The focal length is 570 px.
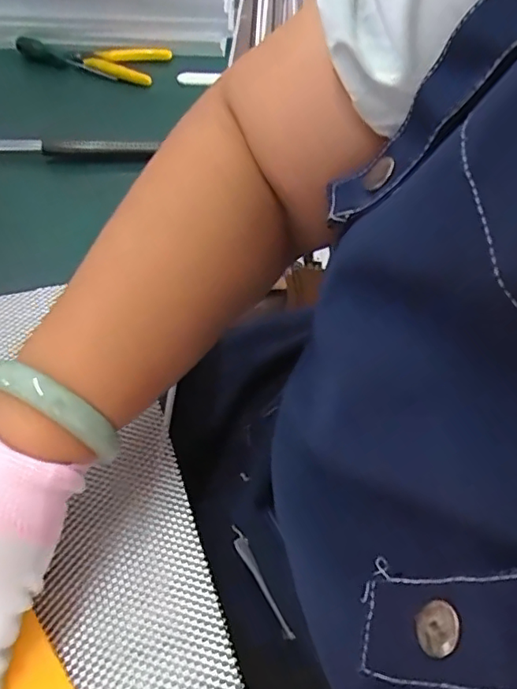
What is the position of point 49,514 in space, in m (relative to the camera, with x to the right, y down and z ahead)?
(-0.091, 0.074, 0.246)

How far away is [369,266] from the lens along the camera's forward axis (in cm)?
20.2

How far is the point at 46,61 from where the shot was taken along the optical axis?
0.661 m

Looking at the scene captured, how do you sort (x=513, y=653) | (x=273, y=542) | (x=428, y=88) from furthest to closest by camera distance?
(x=273, y=542) > (x=428, y=88) > (x=513, y=653)

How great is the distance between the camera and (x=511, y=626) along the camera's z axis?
0.459 feet

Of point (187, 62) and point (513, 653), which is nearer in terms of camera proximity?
point (513, 653)

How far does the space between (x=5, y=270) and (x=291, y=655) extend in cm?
55.2

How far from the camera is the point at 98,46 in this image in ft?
2.254

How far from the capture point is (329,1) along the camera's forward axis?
0.229 metres

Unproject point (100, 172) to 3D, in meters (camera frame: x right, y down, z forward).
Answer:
(-0.151, -0.164, 0.545)

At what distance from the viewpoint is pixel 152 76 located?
2.162 ft

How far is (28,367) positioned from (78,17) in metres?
0.583

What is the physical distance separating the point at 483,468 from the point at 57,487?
0.585 feet

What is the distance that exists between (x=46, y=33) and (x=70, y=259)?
0.272 m

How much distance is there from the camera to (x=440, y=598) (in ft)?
0.525

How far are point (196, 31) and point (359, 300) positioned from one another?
0.623m

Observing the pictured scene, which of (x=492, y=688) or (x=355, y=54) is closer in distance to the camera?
(x=492, y=688)

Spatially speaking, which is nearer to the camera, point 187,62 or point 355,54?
point 355,54

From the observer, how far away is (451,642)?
0.150 m

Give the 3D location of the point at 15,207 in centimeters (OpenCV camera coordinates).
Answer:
(-25.5, -14.4, 59.7)

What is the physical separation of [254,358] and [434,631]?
0.340 meters

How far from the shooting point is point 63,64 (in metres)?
0.671

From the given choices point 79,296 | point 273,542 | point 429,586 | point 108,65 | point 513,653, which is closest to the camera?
point 513,653
